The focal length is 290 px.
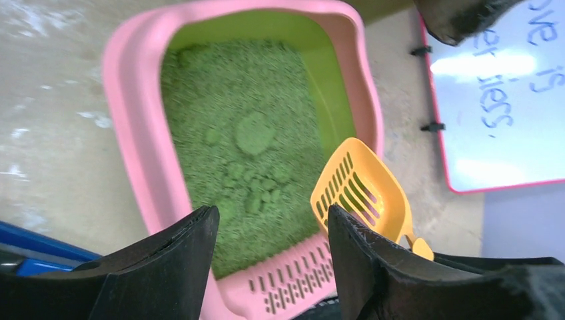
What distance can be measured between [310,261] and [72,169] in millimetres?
286

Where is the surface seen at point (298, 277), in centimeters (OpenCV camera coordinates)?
(1.3, 13.6, 34.1)

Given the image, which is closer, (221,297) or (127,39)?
(127,39)

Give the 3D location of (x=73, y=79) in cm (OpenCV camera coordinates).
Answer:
(-22.6, -8.9, 30.0)

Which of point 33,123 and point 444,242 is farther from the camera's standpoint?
point 444,242

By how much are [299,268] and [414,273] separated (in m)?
0.299

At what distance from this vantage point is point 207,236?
12.8 cm

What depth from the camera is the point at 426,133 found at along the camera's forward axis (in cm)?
59.6

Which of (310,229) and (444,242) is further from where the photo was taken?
(444,242)

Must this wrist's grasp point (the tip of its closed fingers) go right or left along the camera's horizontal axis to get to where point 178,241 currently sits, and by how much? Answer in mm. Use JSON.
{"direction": "left", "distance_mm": 28}

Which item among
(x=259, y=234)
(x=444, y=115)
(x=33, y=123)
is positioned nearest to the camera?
(x=33, y=123)

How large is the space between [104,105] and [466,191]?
0.635m

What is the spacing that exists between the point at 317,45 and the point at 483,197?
2.023ft

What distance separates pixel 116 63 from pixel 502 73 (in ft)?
2.015

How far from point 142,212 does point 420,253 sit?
26.2 cm

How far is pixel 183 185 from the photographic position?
22.1 centimetres

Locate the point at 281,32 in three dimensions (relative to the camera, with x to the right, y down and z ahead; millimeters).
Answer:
(-7, -166, 362)

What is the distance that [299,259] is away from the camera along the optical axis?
0.347 m

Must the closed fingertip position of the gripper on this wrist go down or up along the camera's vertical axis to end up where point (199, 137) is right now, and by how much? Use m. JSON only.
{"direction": "up", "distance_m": 0.055}

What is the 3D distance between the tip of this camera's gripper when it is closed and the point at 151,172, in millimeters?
140

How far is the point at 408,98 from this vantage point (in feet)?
1.852

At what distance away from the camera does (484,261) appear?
0.266 meters

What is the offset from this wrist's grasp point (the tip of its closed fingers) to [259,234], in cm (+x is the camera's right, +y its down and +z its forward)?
(-2.9, 7.2, 24.2)

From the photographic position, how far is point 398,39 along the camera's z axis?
0.546 m

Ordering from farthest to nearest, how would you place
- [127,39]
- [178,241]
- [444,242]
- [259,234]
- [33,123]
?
[444,242]
[259,234]
[33,123]
[127,39]
[178,241]

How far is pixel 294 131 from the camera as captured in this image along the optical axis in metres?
0.408

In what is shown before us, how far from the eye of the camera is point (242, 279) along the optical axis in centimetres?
31.5
